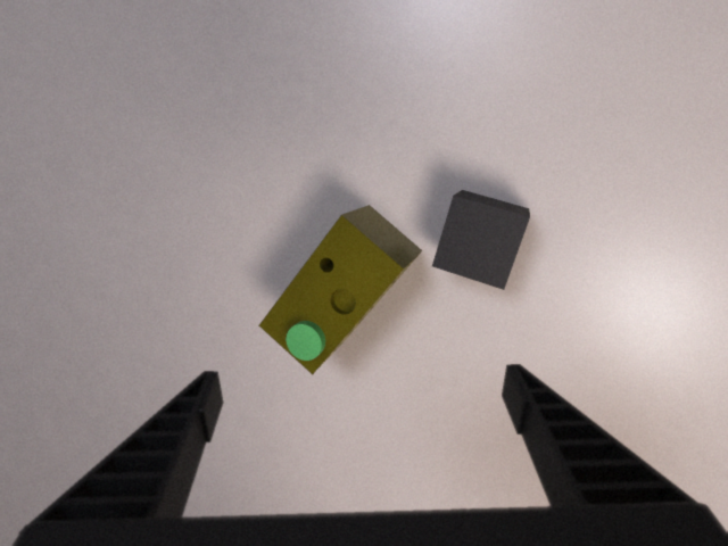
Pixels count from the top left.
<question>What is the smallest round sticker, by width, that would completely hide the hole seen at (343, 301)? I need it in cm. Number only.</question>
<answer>1.9</answer>
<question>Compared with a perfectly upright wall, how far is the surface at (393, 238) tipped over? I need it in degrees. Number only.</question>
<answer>0</answer>
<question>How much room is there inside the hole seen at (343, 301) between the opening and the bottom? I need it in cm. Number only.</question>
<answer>0.7</answer>
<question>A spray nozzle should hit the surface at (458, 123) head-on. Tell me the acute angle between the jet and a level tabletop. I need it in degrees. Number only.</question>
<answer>90</answer>
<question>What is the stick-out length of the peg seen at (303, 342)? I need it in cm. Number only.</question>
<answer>0.8</answer>
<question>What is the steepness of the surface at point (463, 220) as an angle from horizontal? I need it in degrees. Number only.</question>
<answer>0</answer>
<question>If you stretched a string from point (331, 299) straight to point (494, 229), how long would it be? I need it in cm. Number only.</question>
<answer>12.1</answer>
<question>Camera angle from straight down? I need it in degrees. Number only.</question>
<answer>23</answer>
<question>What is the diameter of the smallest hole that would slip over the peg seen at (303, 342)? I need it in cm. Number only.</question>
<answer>2.8</answer>
